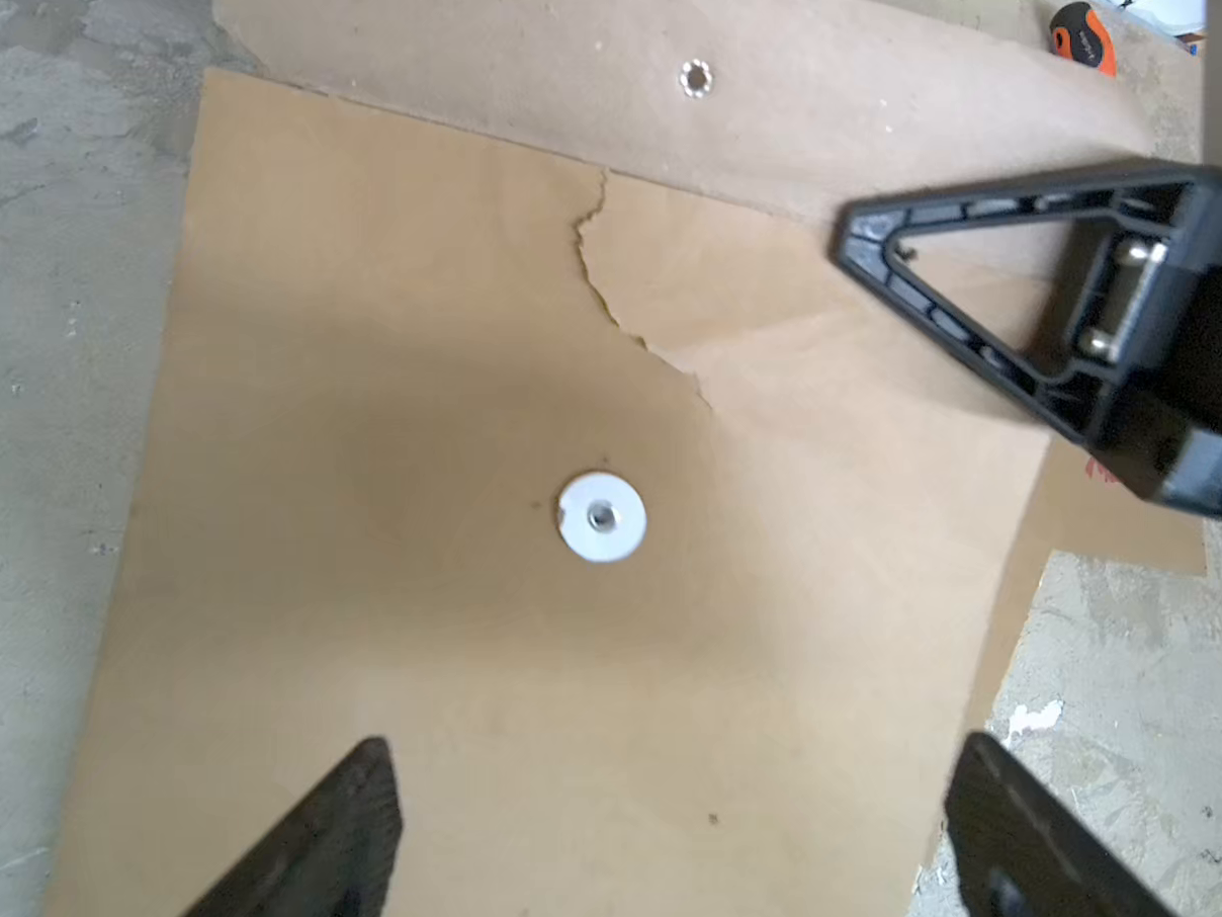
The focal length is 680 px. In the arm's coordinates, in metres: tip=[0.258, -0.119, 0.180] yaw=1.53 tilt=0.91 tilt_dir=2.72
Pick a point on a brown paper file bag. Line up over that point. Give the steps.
Brown paper file bag: pixel (675, 727)
Spot straight below the gripper: (524, 719)
Gap right in the image ~ 0.039 m
Gap up in the image ~ -0.002 m
Image right, in the arm's axes = (cos(yaw), sin(yaw)) = (cos(1.53), sin(1.53)) = (0.041, 0.999)
Image up, in the arm's axes = (-sin(yaw), cos(yaw)) = (-0.999, 0.041)
Move = gap right * image right + gap up * image up = 0.039 * (0.041, 0.999) + (-0.002) * (-0.999, 0.041) = (0.004, 0.039) m
Target = tip + move = (0.258, -0.119) + (0.004, 0.039) = (0.262, -0.080) m
Length of the move = sqrt(0.004**2 + 0.039**2) = 0.039 m
Lined up before the move (within 0.02 m)? 0.039 >= 0.02, so no
